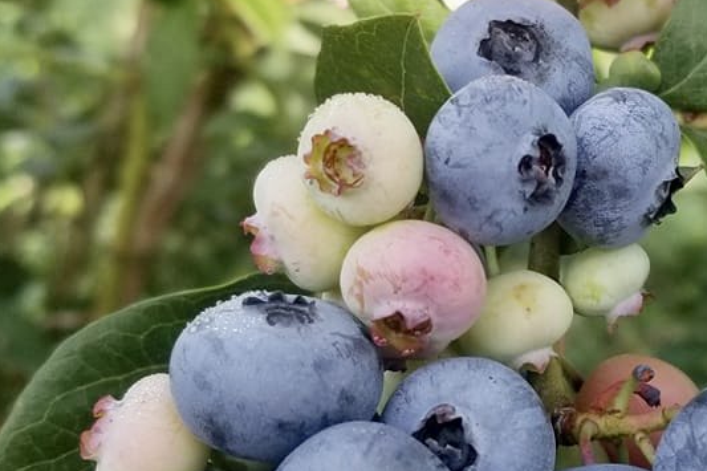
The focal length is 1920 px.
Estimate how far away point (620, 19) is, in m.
0.22
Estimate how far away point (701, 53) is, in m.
0.21
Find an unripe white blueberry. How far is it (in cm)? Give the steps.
Pixel: (414, 287)
Edge pixels: (342, 263), (480, 308)
Size in the image = sqrt((480 - 342)^2 + (308 - 263)^2) = 145 px
Actual size: about 1.3 cm
Distance from the camera = focal length * actual size / size in the image = 1920 * 1.3 / 145 = 17.2 cm
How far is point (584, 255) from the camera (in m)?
0.20
